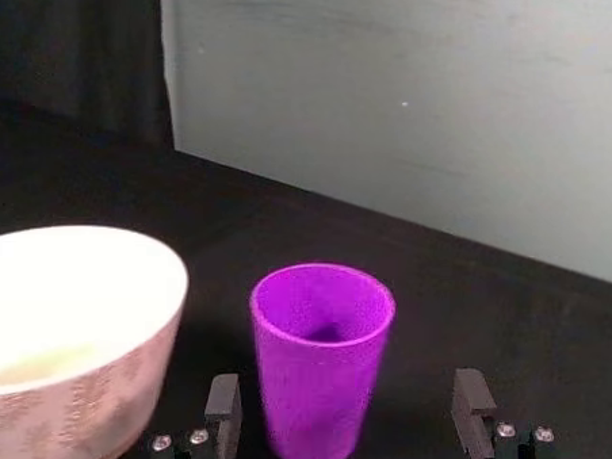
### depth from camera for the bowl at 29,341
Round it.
30cm

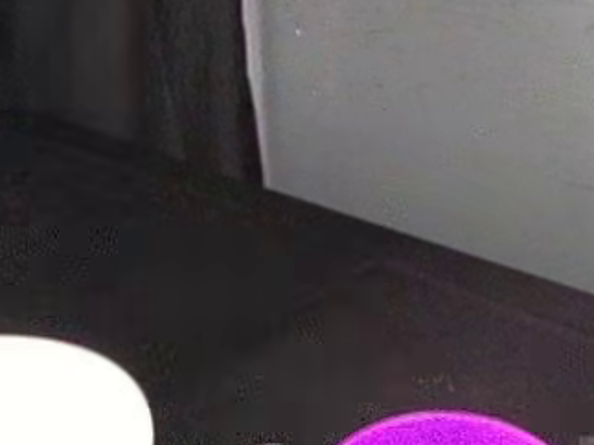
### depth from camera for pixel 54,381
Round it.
24cm

